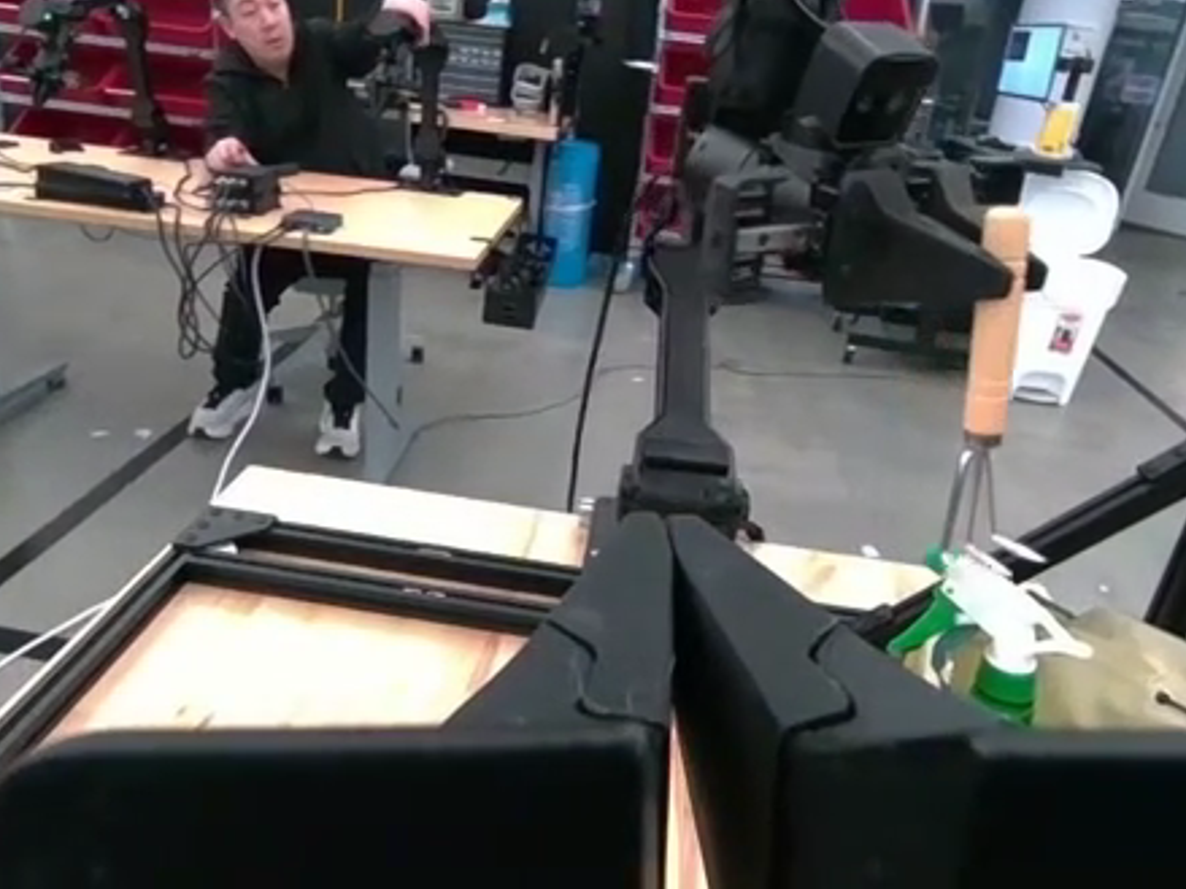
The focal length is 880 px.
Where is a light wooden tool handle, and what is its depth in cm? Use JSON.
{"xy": [1003, 222], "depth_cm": 34.1}
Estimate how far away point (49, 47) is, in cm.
217.7
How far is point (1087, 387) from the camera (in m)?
3.92
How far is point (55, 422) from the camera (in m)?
2.60
